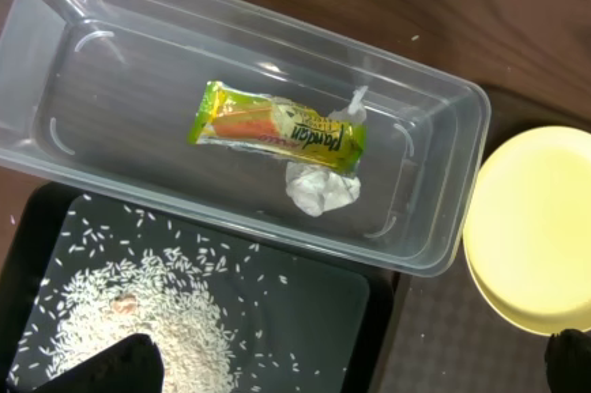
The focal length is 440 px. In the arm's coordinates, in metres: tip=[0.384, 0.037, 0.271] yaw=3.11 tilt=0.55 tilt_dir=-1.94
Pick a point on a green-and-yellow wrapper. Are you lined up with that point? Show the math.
Green-and-yellow wrapper: at (245, 121)
Going straight down, the gripper lands at: (281, 260)
Offset right in the image: about -0.030 m
Offset up in the image: about 0.107 m
Image right, in the arm's axes = (cos(yaw), sin(yaw)) = (cos(3.11), sin(3.11)) = (-1.000, 0.032)
Image up, in the arm's axes = (-sin(yaw), cos(yaw)) = (-0.032, -1.000)
Move = offset right * image right + offset up * image up = -0.030 * (-1.000, 0.032) + 0.107 * (-0.032, -1.000) = (0.027, -0.108) m
Target = tip + move = (0.384, 0.037) + (0.027, -0.108) = (0.411, -0.071) m
Length of the move = sqrt(0.027^2 + (-0.108)^2) = 0.111 m
Lined up (within 0.02 m)? 0.111 >= 0.02, so no
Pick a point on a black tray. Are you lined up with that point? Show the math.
Black tray: at (339, 291)
Going straight down, the gripper lands at: (281, 260)
Offset right in the image: about 0.050 m
Offset up in the image: about -0.026 m
Image right, in the arm's axes = (cos(yaw), sin(yaw)) = (cos(3.11), sin(3.11)) = (-1.000, 0.032)
Image up, in the arm's axes = (-sin(yaw), cos(yaw)) = (-0.032, -1.000)
Move = offset right * image right + offset up * image up = 0.050 * (-1.000, 0.032) + (-0.026) * (-0.032, -1.000) = (-0.049, 0.028) m
Target = tip + move = (0.384, 0.037) + (-0.049, 0.028) = (0.335, 0.065) m
Length of the move = sqrt((-0.049)^2 + 0.028^2) = 0.056 m
Lined up (within 0.02 m)? 0.056 >= 0.02, so no
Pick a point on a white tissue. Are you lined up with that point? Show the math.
White tissue: at (322, 191)
Going straight down, the gripper lands at: (281, 260)
Offset right in the image: about 0.028 m
Offset up in the image: about 0.056 m
Image right, in the arm's axes = (cos(yaw), sin(yaw)) = (cos(3.11), sin(3.11)) = (-1.000, 0.032)
Image up, in the arm's axes = (-sin(yaw), cos(yaw)) = (-0.032, -1.000)
Move = offset right * image right + offset up * image up = 0.028 * (-1.000, 0.032) + 0.056 * (-0.032, -1.000) = (-0.030, -0.055) m
Target = tip + move = (0.384, 0.037) + (-0.030, -0.055) = (0.354, -0.018) m
Length of the move = sqrt((-0.030)^2 + (-0.055)^2) = 0.063 m
Lined up (within 0.02 m)? 0.063 >= 0.02, so no
